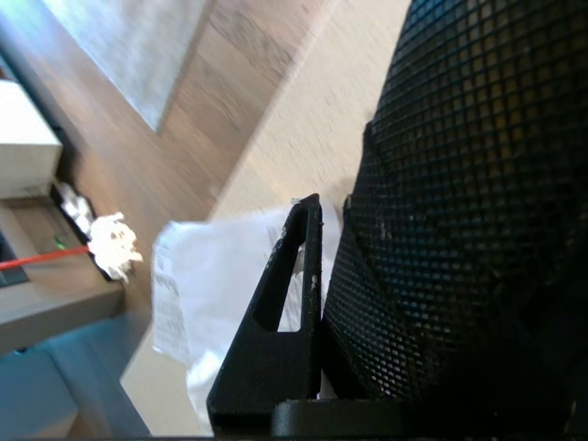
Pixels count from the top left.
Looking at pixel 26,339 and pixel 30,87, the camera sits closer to pixel 26,339.
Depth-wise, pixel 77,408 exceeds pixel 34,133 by 0.68 meters.
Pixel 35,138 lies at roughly 2.30 meters from the camera.
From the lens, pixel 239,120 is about 1.65 meters away.
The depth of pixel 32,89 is 2.71 meters.
